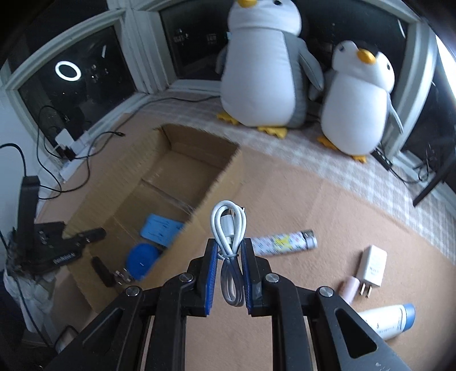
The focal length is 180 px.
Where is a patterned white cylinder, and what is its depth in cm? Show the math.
Position in the image: (285, 243)
Edges: (283, 233), (286, 254)
Apparent span = sqrt((286 - 283)**2 + (254 - 233)**2) = 21 px
Physical span ~ 2.4 cm
Depth = focal length * physical span / apparent span = 180 * 2.4 / 21 = 20.6 cm
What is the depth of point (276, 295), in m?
0.066
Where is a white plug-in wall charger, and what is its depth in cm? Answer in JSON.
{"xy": [371, 266], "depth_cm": 14.8}
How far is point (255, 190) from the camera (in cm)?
25.0
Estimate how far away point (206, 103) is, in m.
0.413
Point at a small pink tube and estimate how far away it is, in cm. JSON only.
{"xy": [350, 290], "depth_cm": 14.4}
